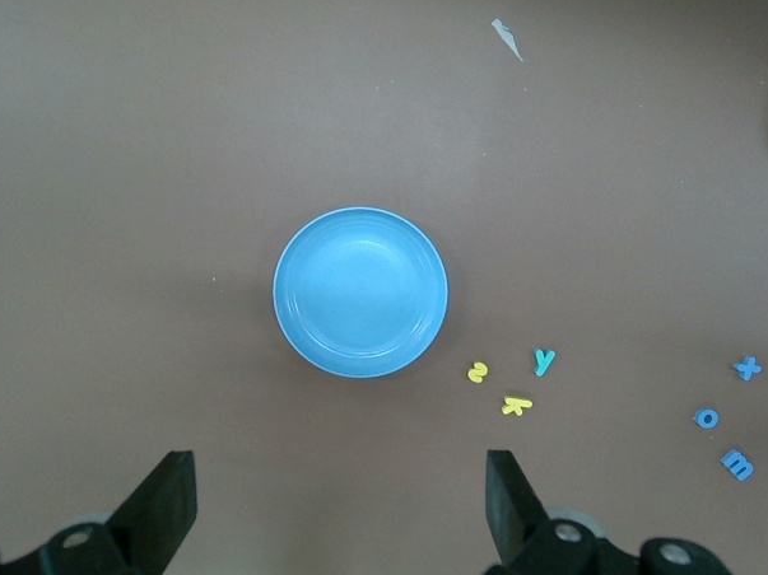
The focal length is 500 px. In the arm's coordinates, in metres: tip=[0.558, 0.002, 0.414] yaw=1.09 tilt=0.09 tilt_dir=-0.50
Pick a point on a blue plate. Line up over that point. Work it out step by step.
Blue plate: at (359, 283)
Where the gripper would land: (364, 265)
Offset right in the picture ≈ -0.006 m
Offset up in the picture ≈ -0.020 m
Picture right, in the arm's axes = (cos(yaw), sin(yaw)) = (cos(1.09), sin(1.09)) = (0.462, 0.887)
Picture up, in the arm's axes = (-sin(yaw), cos(yaw)) = (-0.887, 0.462)
Move = offset right * picture right + offset up * picture up = -0.006 * (0.462, 0.887) + (-0.020) * (-0.887, 0.462) = (0.015, -0.015) m
Goal = tip + move = (0.558, 0.002) + (0.015, -0.015) = (0.573, -0.013) m
Distance to move = sqrt(0.015^2 + (-0.015)^2) = 0.021 m
Lined up to begin with (within 0.02 m)? 0.021 >= 0.02, so no
